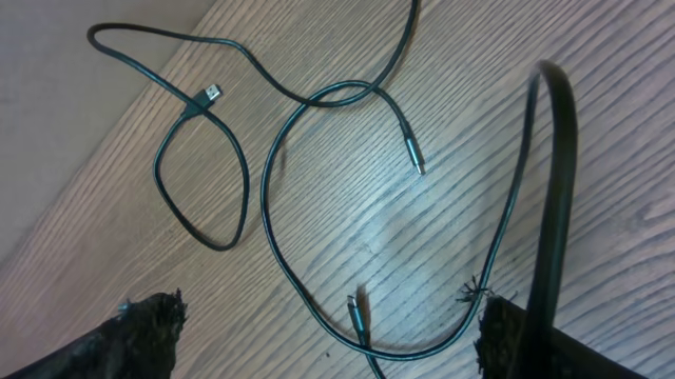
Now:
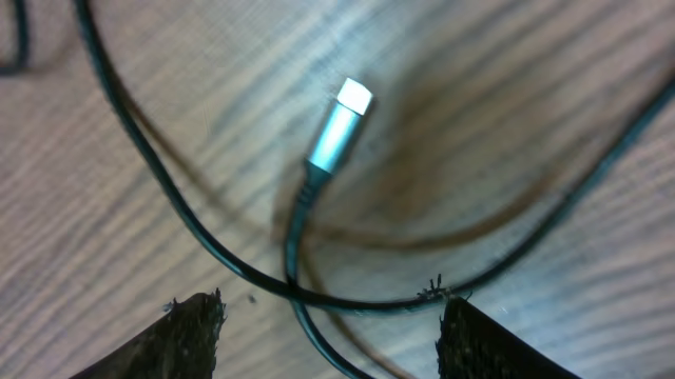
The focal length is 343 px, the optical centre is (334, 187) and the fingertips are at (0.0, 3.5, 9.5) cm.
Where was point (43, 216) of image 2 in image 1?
[225, 314]
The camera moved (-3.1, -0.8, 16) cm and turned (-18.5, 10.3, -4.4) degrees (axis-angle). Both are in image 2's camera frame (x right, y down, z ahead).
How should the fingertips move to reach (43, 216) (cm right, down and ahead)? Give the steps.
In image 1: (225, 314)
Lens distortion: small
Corrected for the turn = (225, 314) rotated by (18.5, -10.3, 4.4) degrees = (156, 192)
Parallax in x = 156 - 43 = 113 px
Pixels from centre = 156 - 334 = -178 px
Depth = (focal length × move right - pixels from centre × move ahead) / parallax = (343 × (-3.1) - (-178) × 16) / 113 = (-1063.3 - (-2848)) / 113 = 1784.7 / 113 = 15.8 cm
Right of the camera ≈ -13.6 cm
Down from the camera ≈ 1.3 cm
From the fingertips = (right, down, depth) - fingertips = (-13.6, 1.3, 15.8) - (0.0, 3.5, 9.5) = (-13.6, -2.2, 6.3) cm
If I closed now, would that point be between the fingertips? no
